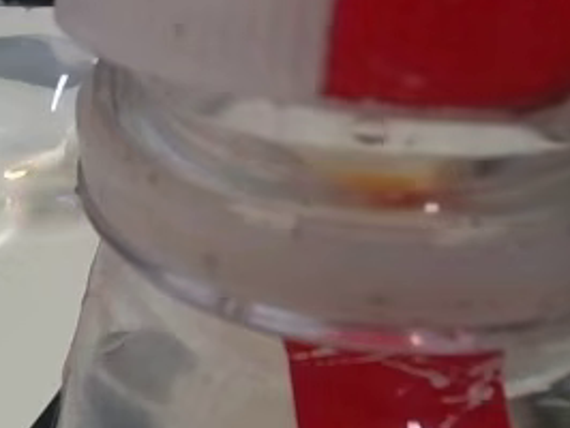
Calculate the distance from the spot at (541,95) to the spot at (1,88). I need it in centimeters. No need to be exact. Digits only. -> 32
Is the spot at (35,230) nearer to the point the photo was taken from than the spot at (271,1)? Answer yes or no. -> No
What distance is there between the spot at (271,1) and the spot at (3,245) (centimeters)? No need to be exact. Digits only. -> 29
